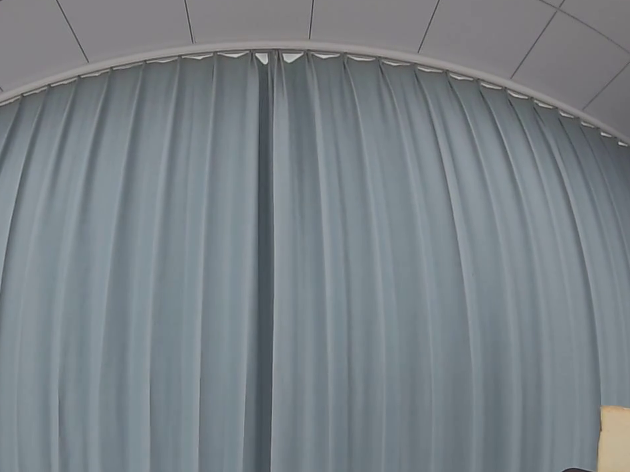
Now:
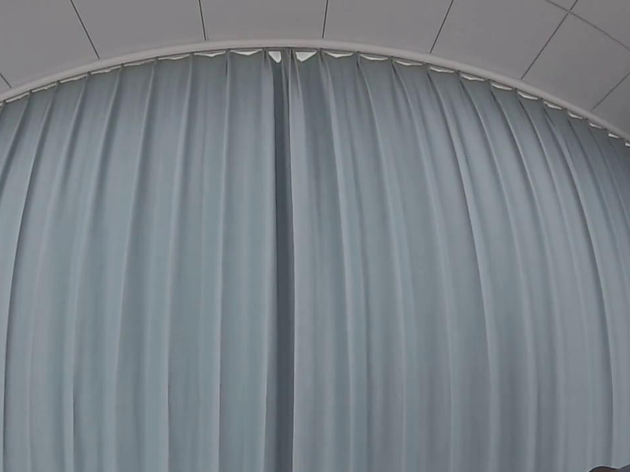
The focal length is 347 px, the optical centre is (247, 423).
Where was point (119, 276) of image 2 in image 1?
[104, 278]
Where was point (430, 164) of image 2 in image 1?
[415, 165]
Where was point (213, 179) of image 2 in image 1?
[197, 182]
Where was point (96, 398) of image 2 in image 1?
[81, 398]
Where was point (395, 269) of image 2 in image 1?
[376, 269]
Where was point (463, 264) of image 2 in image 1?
[446, 264]
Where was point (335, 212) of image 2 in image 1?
[318, 213]
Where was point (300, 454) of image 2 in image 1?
[279, 454]
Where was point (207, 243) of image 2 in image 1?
[190, 246]
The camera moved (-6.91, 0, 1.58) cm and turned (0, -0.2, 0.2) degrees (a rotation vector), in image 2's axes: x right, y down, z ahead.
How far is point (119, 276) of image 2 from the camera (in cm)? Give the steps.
Match in image 1: (104, 278)
Lens distortion: too large to triangulate
Estimated depth ~ 127.6 cm
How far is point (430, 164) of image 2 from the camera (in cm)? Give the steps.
Match in image 1: (415, 165)
Lens distortion: too large to triangulate
Estimated depth ~ 123.2 cm
